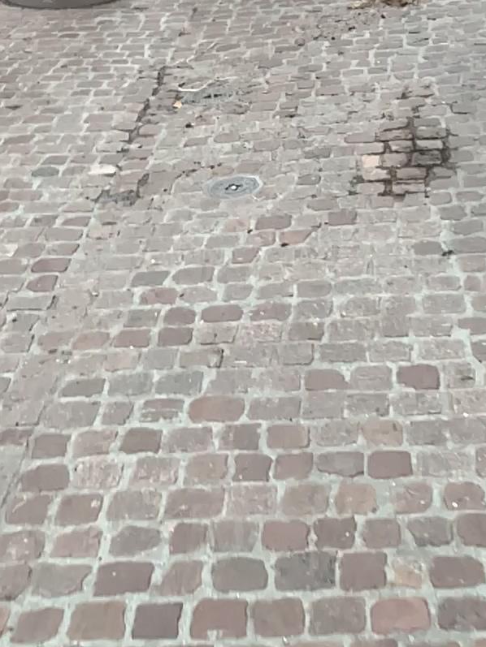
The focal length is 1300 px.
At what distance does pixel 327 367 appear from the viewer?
3.06 meters

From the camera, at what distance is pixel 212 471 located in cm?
274

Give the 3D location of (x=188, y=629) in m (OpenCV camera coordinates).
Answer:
(-0.09, 0.52, 2.33)

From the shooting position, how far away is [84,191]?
4176 mm

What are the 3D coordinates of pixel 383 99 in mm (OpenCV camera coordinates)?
(509, -809, 4665)

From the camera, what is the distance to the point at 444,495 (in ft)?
8.47

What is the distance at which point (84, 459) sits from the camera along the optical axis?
2.83 metres

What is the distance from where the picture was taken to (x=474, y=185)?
393 centimetres

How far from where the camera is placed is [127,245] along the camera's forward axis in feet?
12.4

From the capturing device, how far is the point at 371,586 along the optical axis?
2.37m

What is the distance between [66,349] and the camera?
10.7ft
